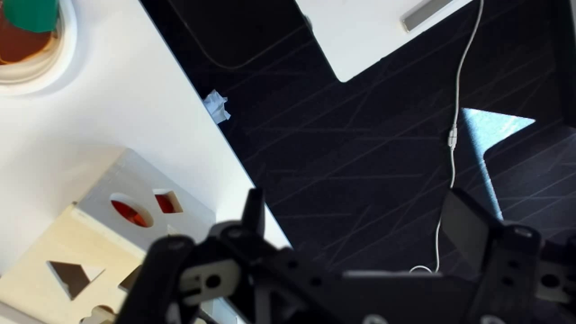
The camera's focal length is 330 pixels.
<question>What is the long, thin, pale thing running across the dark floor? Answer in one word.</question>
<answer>Cable</answer>
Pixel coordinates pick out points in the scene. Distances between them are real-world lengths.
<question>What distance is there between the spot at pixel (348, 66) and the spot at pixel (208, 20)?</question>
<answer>~0.101 meters.</answer>
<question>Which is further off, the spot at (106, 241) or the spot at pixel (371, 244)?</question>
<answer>The spot at pixel (371, 244).</answer>
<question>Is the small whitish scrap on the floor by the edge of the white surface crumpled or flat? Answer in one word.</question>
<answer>Crumpled</answer>
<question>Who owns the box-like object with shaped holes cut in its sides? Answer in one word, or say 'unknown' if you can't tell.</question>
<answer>Unknown</answer>
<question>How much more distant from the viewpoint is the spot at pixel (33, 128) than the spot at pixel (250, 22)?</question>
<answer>~0.144 meters.</answer>
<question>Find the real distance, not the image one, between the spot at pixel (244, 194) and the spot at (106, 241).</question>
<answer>~0.187 meters.</answer>
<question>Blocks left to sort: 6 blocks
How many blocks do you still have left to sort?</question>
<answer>I have 6 blocks left to sort.</answer>
